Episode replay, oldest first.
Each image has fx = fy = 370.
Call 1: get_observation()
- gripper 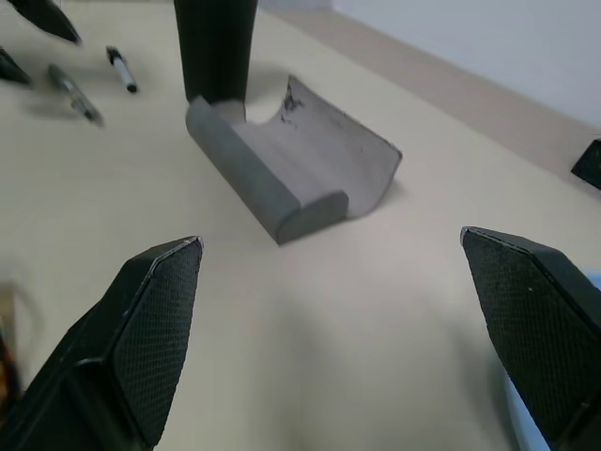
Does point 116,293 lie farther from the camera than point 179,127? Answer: No
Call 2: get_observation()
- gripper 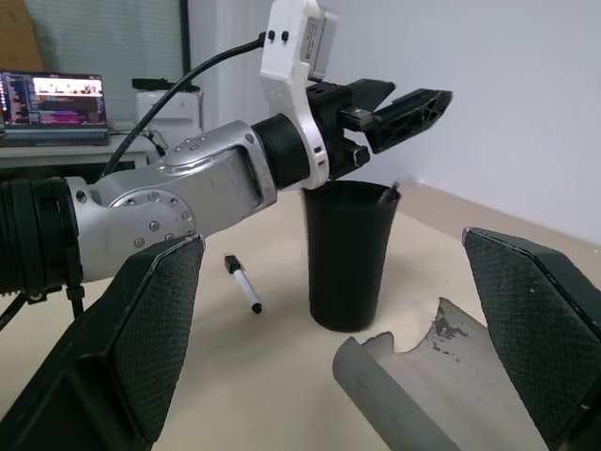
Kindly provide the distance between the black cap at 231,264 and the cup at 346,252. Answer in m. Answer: 0.164 m
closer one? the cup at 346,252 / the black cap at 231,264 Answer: The cup
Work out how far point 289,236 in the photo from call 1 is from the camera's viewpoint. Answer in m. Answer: 0.235 m
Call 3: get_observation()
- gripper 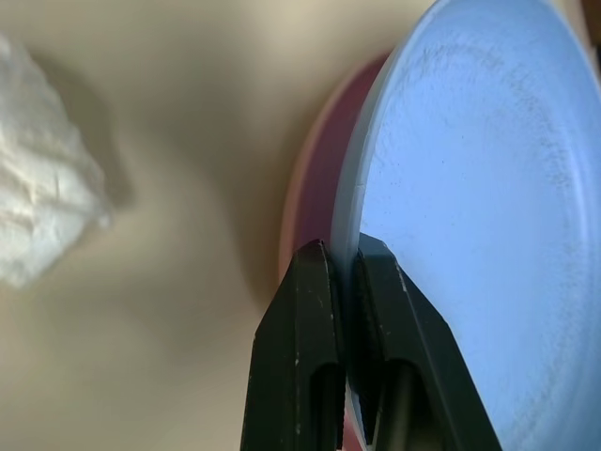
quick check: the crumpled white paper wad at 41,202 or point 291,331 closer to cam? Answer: Point 291,331
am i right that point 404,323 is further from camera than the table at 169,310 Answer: No
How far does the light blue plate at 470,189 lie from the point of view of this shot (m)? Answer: 0.151 m
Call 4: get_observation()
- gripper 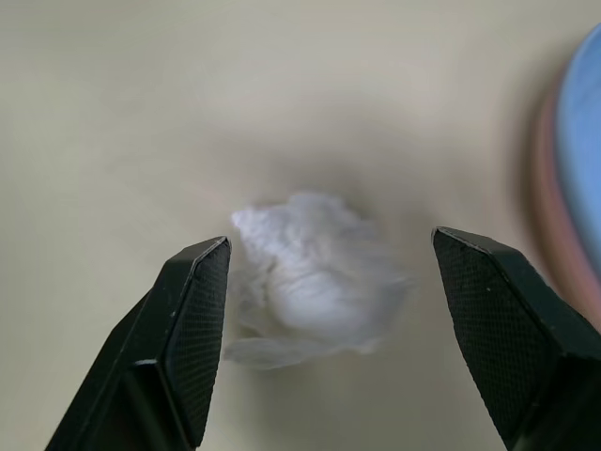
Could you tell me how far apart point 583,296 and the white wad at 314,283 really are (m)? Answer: 0.084 m
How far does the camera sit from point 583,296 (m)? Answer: 0.113 m
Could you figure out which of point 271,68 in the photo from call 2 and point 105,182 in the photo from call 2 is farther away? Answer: Point 271,68 in the photo from call 2
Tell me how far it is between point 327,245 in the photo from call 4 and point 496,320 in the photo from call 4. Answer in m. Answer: 0.062 m
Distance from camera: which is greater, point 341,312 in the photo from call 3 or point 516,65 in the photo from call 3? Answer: Point 516,65 in the photo from call 3
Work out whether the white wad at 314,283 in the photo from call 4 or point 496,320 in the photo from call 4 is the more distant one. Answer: The white wad at 314,283 in the photo from call 4
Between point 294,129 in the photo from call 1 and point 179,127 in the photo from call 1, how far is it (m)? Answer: 0.103 m
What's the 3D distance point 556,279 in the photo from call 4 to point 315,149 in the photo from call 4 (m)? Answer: 0.093 m
